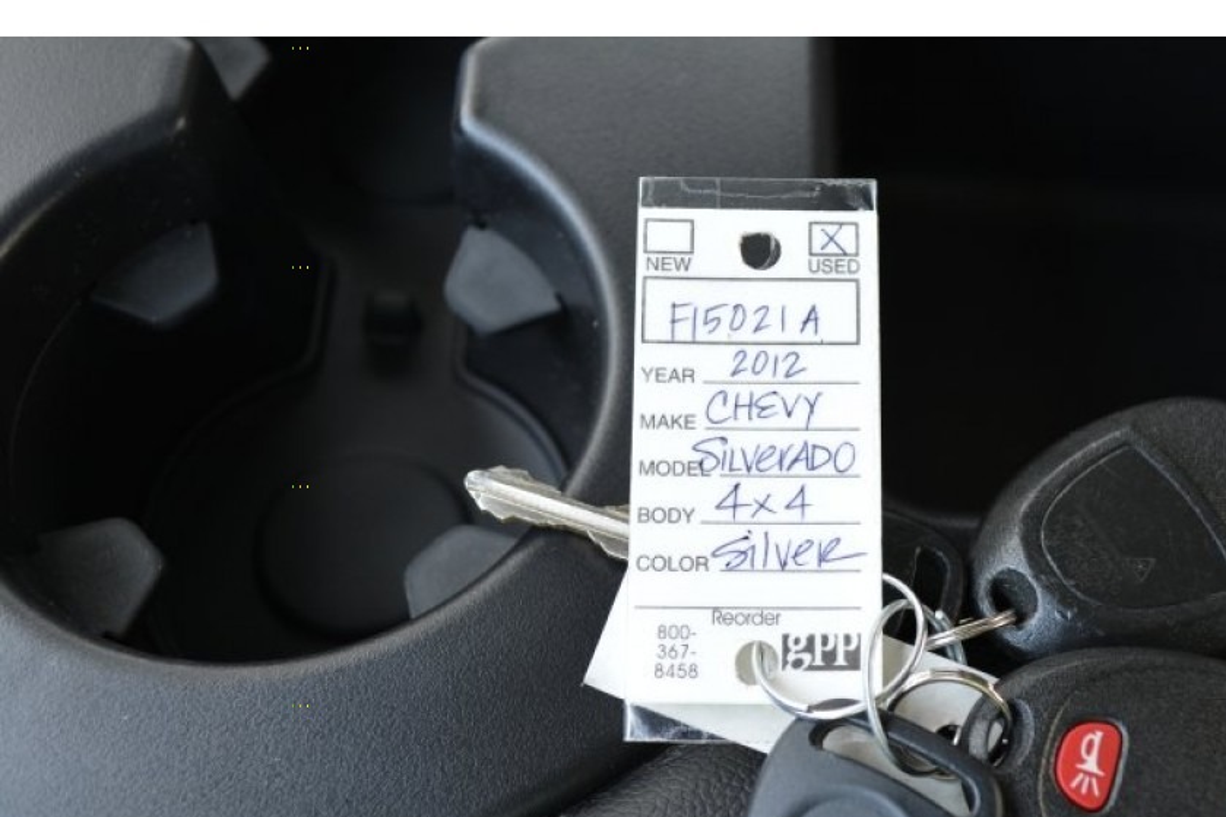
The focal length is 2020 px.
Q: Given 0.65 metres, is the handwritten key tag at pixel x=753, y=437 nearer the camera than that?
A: Yes.
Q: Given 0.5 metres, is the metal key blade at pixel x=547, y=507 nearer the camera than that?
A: Yes.
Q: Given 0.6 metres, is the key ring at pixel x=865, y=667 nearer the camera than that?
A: Yes.
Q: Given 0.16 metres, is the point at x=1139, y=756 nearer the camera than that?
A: No.
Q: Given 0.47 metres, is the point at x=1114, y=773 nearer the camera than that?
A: Yes.
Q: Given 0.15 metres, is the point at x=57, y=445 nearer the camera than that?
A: No.
